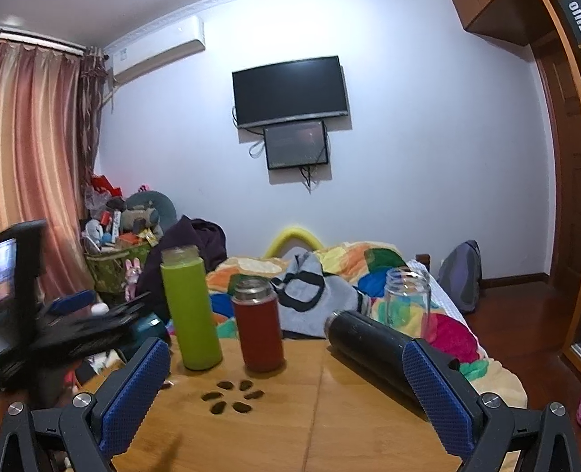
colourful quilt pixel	346,262
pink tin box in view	0.
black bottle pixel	376,356
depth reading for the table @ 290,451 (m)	0.21
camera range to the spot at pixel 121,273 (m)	1.65
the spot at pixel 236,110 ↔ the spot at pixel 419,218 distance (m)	1.46
